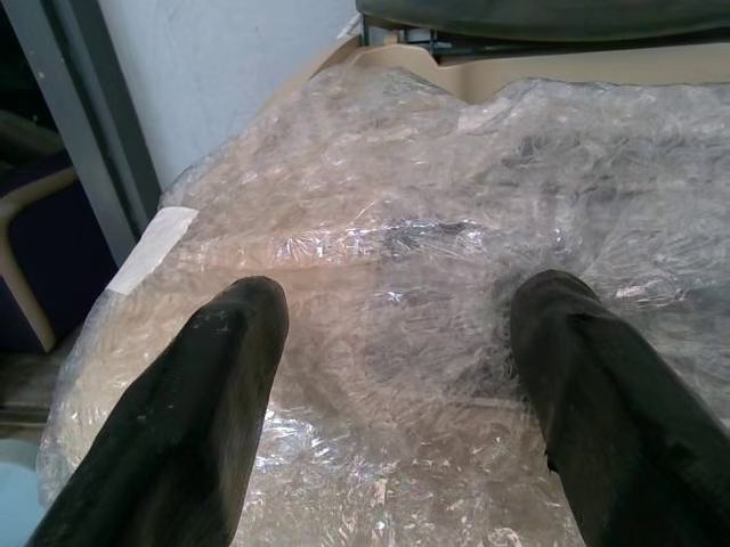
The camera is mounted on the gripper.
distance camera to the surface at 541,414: 83 millimeters
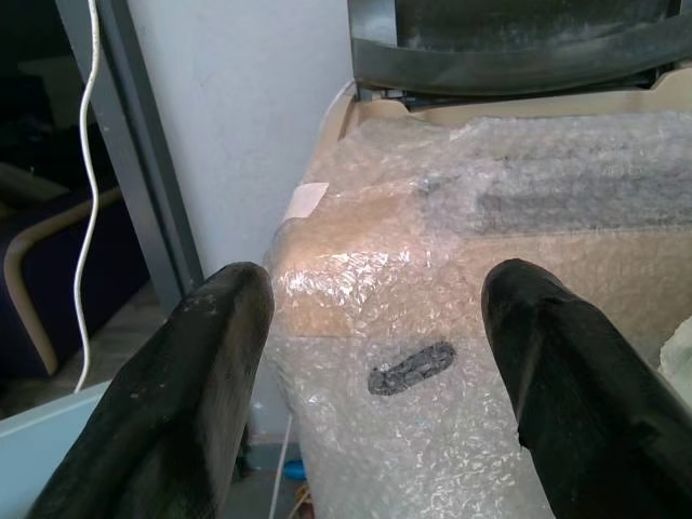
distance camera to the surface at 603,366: 62 millimeters
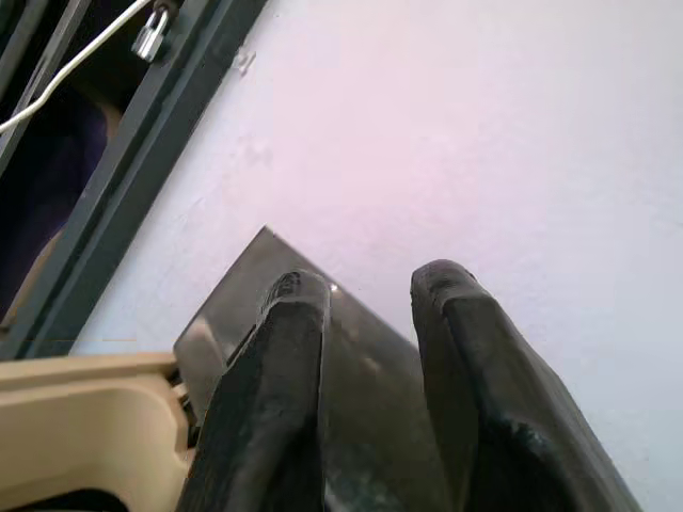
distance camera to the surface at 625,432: 304 millimeters
